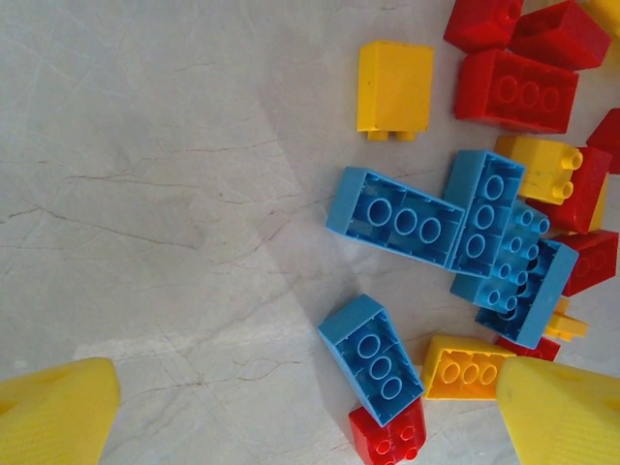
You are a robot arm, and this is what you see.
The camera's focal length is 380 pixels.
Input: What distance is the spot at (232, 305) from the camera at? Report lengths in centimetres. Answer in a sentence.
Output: It's about 18.0 centimetres away.
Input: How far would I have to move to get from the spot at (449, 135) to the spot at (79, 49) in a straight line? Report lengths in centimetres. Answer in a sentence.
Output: It comes to 17.6 centimetres.
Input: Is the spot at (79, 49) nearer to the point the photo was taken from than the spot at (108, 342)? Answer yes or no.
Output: yes
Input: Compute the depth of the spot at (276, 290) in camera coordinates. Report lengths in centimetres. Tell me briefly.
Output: Approximately 18.7 centimetres.
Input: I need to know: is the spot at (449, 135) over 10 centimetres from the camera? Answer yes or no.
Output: yes
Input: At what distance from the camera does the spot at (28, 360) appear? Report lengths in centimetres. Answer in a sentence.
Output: The depth is 15.1 centimetres.
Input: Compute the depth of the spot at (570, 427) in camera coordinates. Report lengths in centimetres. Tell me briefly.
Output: 6.9 centimetres from the camera.
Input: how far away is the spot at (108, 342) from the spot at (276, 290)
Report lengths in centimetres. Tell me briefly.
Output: Roughly 7.7 centimetres in a straight line.
